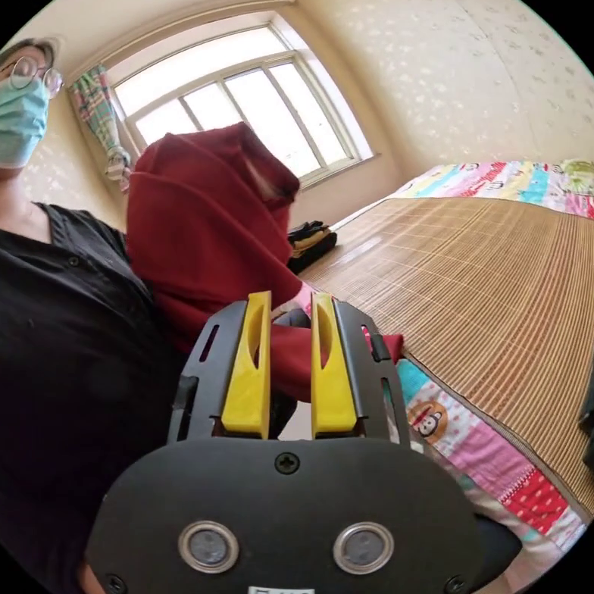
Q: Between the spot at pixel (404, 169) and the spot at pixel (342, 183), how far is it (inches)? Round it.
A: Around 36 inches
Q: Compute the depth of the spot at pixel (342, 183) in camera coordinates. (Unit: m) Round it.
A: Around 2.14 meters
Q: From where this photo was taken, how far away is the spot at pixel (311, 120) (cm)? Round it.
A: Around 203 centimeters
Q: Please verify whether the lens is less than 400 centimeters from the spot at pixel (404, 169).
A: Yes
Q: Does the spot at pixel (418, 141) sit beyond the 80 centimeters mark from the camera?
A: Yes
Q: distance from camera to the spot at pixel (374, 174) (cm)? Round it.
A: Around 216 centimeters
